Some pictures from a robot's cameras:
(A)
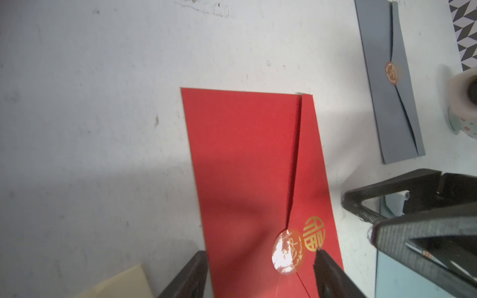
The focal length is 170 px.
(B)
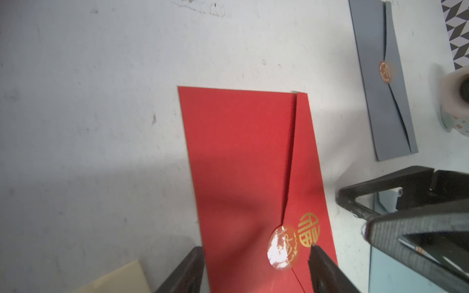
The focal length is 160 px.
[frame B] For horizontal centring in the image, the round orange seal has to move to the left.
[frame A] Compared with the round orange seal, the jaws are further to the left in the image.
